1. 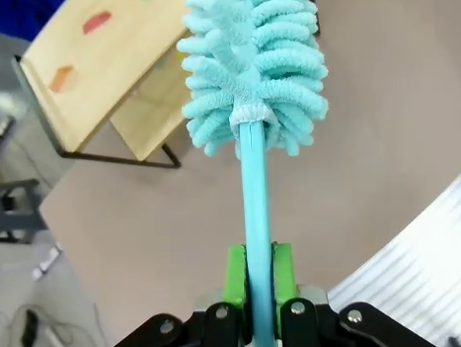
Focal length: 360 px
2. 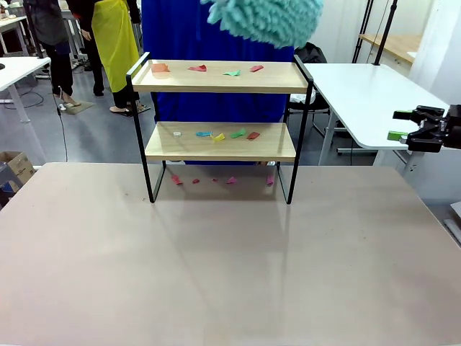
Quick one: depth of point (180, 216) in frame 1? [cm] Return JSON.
{"answer_cm": 76.1}
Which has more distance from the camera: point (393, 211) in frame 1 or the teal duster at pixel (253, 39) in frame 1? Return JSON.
{"answer": "point (393, 211) in frame 1"}
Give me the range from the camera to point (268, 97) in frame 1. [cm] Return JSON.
{"answer_cm": 13.7}
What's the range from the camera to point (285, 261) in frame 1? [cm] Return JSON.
{"answer_cm": 14.2}
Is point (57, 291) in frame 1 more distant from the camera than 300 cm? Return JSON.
{"answer": false}
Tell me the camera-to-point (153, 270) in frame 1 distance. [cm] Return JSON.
{"answer_cm": 77.7}
